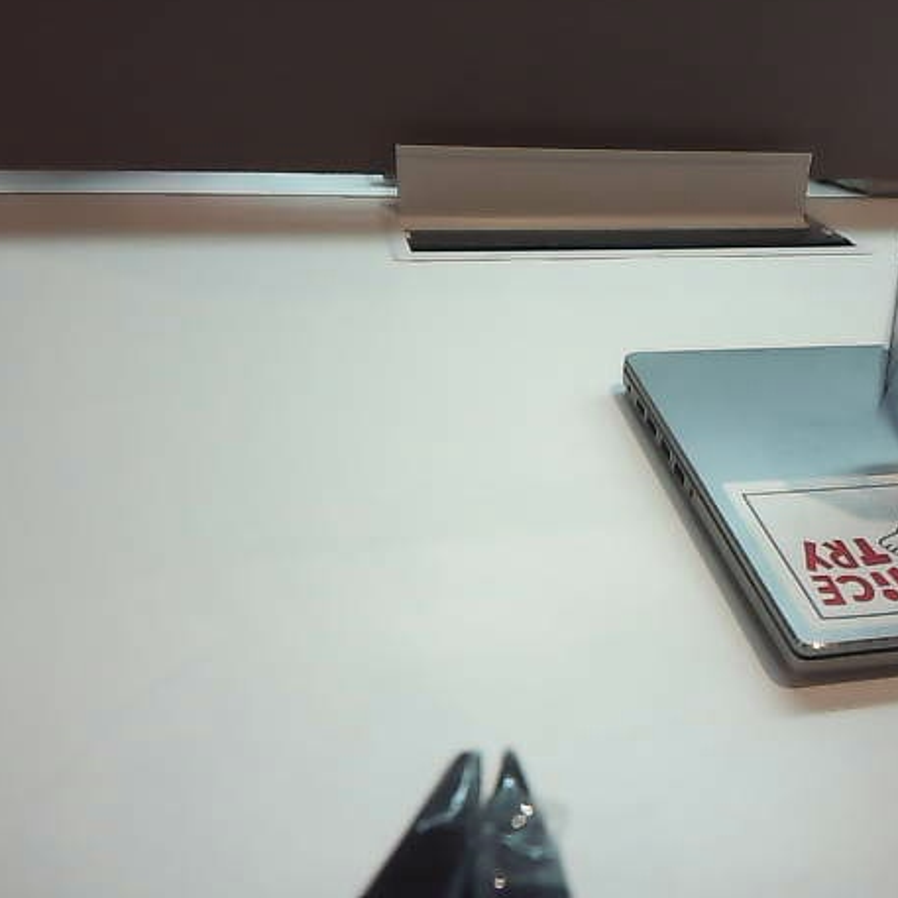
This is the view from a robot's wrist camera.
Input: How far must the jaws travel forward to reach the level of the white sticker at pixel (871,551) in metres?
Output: 0.226
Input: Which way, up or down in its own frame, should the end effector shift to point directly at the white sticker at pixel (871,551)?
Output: down
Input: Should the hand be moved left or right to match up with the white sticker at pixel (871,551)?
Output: right
